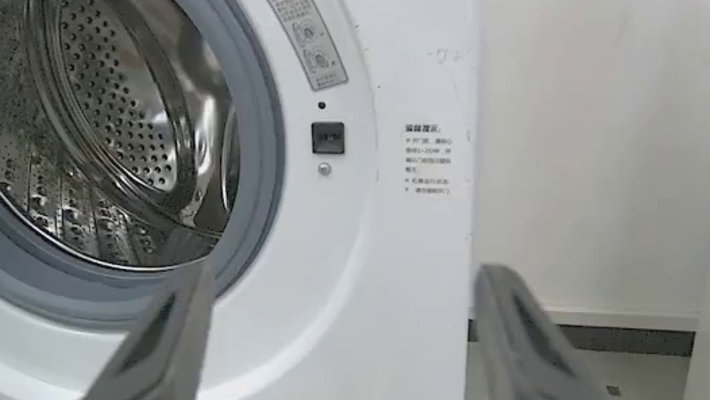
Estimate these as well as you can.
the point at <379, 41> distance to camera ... 407 mm
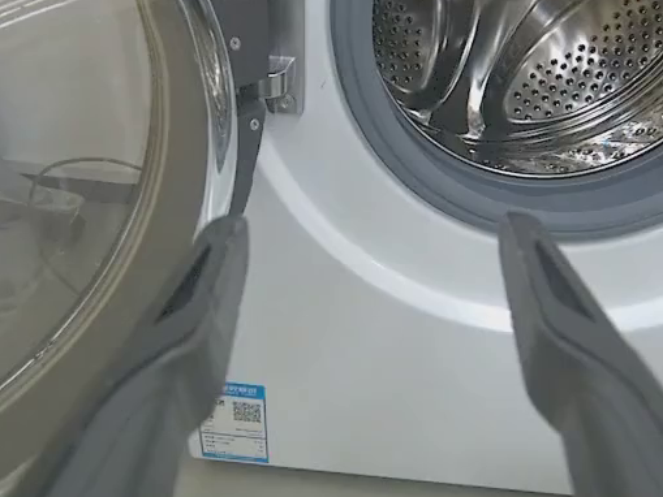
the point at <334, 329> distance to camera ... 548 mm
